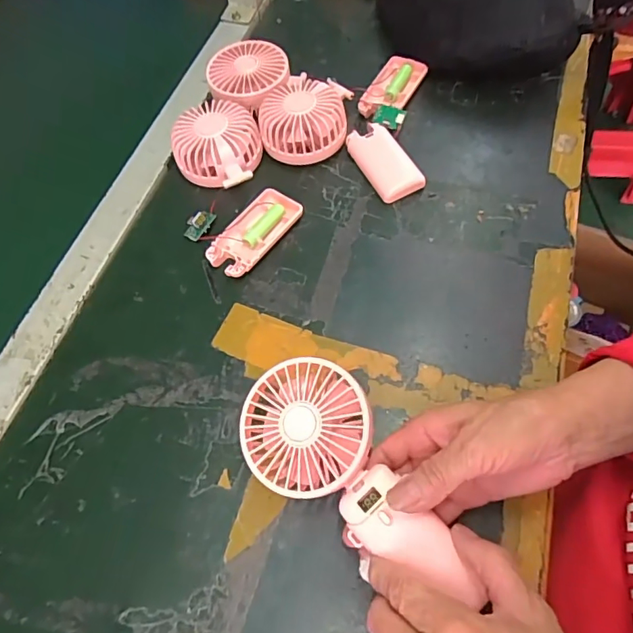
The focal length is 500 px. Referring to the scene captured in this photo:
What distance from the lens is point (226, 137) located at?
1.532ft

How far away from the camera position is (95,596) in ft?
1.09

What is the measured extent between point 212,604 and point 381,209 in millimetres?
343

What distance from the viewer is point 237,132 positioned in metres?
0.47

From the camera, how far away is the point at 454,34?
1.645 ft

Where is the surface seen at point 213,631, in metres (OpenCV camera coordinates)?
(-0.065, 0.196, 0.320)

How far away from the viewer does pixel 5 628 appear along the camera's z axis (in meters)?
0.33

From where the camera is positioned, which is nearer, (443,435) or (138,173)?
(443,435)

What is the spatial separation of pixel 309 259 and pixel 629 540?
0.30 m

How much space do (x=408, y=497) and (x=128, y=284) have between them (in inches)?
11.81

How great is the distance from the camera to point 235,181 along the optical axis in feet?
1.53

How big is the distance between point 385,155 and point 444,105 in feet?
0.37

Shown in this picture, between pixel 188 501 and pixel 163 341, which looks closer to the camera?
pixel 188 501

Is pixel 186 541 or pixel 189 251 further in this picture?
pixel 189 251

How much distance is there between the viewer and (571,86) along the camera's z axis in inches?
20.51

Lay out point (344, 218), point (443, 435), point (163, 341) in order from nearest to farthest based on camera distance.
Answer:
point (443, 435)
point (163, 341)
point (344, 218)

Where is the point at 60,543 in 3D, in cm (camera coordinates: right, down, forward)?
(-17.7, 15.5, 35.0)

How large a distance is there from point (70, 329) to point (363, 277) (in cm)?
25.6

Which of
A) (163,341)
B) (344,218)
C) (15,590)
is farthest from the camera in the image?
(344,218)

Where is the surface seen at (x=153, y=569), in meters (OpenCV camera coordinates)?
(-0.109, 0.168, 0.339)

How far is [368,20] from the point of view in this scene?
59.7 cm

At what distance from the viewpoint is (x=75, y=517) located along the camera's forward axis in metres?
0.36

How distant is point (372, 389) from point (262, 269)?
0.481 feet
